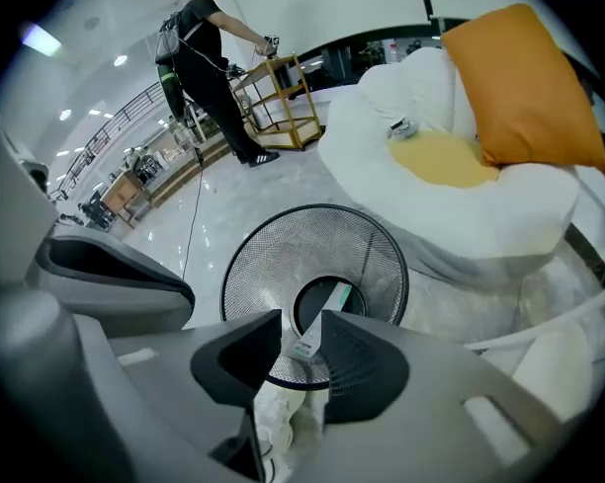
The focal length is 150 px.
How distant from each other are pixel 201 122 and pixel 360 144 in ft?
12.03

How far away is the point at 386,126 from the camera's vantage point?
0.39 metres

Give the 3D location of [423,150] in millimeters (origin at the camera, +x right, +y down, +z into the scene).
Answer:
(349, -261, 318)

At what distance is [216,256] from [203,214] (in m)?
0.49

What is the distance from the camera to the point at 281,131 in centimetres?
100.7

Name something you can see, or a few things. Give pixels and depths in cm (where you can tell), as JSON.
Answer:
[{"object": "wooden trolley", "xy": [281, 98]}, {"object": "person", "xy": [216, 64]}, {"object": "strip", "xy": [312, 335]}, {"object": "bin", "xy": [314, 263], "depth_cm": 45.8}]

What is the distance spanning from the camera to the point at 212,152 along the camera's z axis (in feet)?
6.13

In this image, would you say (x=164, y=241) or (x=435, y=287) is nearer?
(x=435, y=287)

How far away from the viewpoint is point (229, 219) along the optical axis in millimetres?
758

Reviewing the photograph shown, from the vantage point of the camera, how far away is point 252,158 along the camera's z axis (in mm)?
1139

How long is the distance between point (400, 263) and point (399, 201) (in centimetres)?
23.3

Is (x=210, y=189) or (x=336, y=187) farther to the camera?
(x=210, y=189)

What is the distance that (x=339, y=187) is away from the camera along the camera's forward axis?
409mm

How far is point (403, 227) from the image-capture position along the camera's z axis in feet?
0.97

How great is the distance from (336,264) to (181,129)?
155.28 inches

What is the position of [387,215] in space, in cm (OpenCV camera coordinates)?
(19.6, -5.9, 31.7)

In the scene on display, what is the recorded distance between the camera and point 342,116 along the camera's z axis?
42.8 cm

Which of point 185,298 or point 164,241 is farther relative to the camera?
point 164,241
